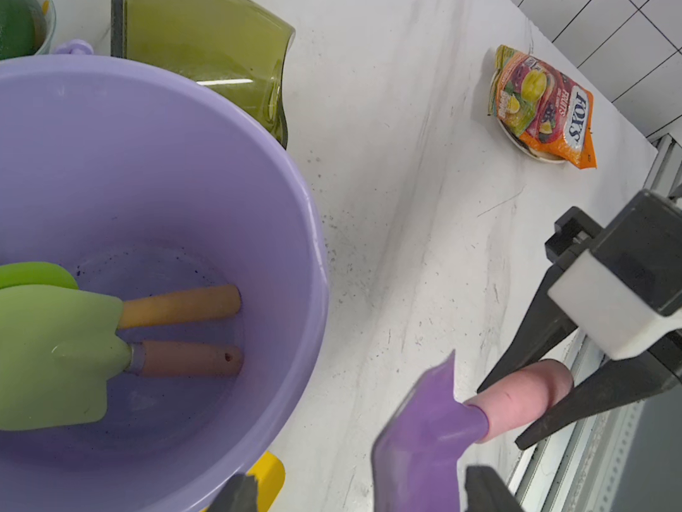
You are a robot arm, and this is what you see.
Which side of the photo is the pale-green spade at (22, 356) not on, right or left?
Right
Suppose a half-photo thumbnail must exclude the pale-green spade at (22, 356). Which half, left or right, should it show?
Right
